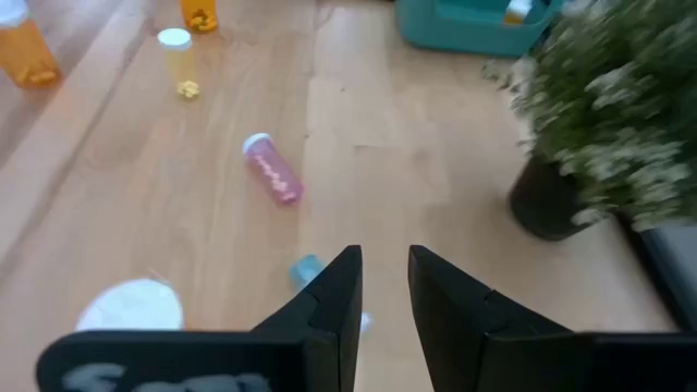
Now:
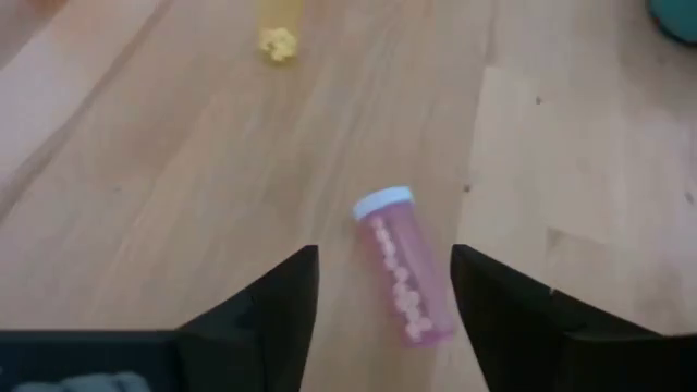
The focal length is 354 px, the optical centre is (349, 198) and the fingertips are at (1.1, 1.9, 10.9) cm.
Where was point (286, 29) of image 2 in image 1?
[191, 81]
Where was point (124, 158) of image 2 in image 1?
[115, 155]
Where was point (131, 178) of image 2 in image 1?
[121, 163]
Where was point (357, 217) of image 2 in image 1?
[245, 153]
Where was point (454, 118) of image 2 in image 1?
[295, 106]
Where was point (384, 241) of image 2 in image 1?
[264, 164]
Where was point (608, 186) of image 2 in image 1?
[384, 121]
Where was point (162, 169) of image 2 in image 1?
[138, 157]
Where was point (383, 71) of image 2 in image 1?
[251, 92]
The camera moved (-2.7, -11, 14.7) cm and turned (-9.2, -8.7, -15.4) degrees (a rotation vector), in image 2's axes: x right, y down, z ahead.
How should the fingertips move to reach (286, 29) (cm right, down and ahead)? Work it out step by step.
Match in image 1: (191, 81)
Lens distortion: small
With the camera's turn undone = (191, 81) rotated by (9.2, 8.7, 15.4) degrees = (286, -11)
Parallax in y = -11 − 29 = -40 px
Pixels from centre = -11 − 198 = -209 px
Depth = (focal length × move down − pixels from centre × move ahead) / parallax = (354 × (-11) − (-209) × 14.7) / (-40) = (-3894 − (-3072.3)) / (-40) = -821.7 / (-40) = 20.5 cm
Right of the camera = (x − centre x) × depth / focal length = (286 − 349) × 20.5 / 354 = -3.6 cm
Down from the camera = (y − centre y) × depth / focal length = (29 − 198) × 20.5 / 354 = -9.8 cm
From the fingertips = (right, down, depth) − fingertips = (-3.6, -9.8, 20.5) − (1.1, 1.9, 10.9) = (-4.7, -11.7, 9.6) cm
Would closing now pinch that exact spot? no
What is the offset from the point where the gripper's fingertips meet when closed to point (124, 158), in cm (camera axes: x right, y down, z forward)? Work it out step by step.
Match in image 1: (115, 155)
Lens distortion: small
With the camera's turn undone = (115, 155) rotated by (9.2, 8.7, 15.4) degrees = (203, 50)
Parallax in y = 50 − 158 = -108 px
Pixels from centre = 50 − 198 = -148 px
Depth = (focal length × move down − pixels from centre × move ahead) / parallax = (354 × (-11) − (-148) × 14.7) / (-108) = (-3894 − (-2175.6)) / (-108) = -1718.4 / (-108) = 15.9 cm
Right of the camera ≈ -10.3 cm
Down from the camera ≈ -1.8 cm
From the fingertips = (right, down, depth) − fingertips = (-10.3, -1.8, 15.9) − (1.1, 1.9, 10.9) = (-11.4, -3.7, 5.0) cm
Would closing now pinch that exact spot? no
